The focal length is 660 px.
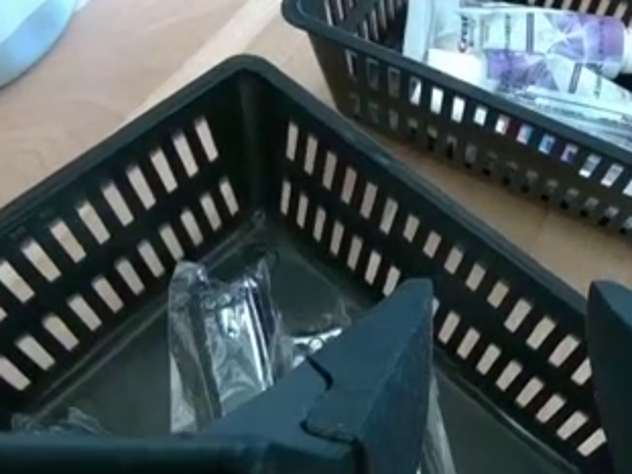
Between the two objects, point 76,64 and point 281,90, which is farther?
point 76,64

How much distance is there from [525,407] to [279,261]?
3.27 inches

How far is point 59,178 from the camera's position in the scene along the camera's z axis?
15.9 centimetres

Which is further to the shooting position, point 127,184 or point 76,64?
point 76,64

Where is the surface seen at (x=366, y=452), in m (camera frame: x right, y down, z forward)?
(0.005, 0.020, 0.062)

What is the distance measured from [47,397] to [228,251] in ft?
0.190

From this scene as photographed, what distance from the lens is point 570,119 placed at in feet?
0.702

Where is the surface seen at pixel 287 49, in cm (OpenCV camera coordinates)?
(-1.0, -7.1, 25.1)

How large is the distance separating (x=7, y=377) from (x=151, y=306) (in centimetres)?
3.7

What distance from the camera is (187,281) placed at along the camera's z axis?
19.4 cm

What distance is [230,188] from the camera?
0.199 metres

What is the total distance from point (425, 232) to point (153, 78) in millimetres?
127

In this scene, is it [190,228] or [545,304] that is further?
[190,228]

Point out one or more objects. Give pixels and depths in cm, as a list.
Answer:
- black bin [57,289]: 17.2 cm

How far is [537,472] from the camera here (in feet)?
0.564

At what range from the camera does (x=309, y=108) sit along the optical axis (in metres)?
0.170

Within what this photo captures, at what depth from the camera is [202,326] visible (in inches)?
7.31

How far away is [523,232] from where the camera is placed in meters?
0.211
